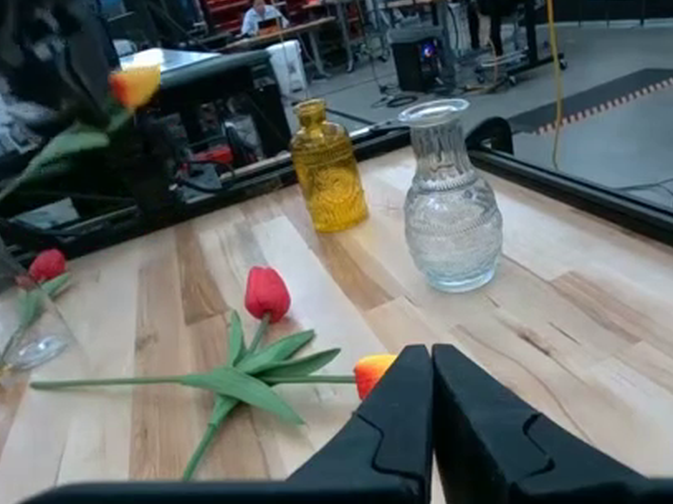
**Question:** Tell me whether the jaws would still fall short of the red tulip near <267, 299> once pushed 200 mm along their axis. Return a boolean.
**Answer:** True

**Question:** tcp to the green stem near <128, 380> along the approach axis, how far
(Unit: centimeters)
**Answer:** 24.3 cm

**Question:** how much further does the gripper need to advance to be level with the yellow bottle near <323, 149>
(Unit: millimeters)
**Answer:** 441 mm

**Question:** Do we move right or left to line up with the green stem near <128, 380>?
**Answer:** Left

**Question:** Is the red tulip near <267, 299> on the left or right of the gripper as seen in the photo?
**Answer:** Left

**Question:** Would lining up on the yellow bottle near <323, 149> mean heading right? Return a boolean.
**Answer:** False

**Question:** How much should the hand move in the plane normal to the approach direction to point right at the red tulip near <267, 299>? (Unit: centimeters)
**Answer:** Left: 9.8 cm, then down: 10.3 cm

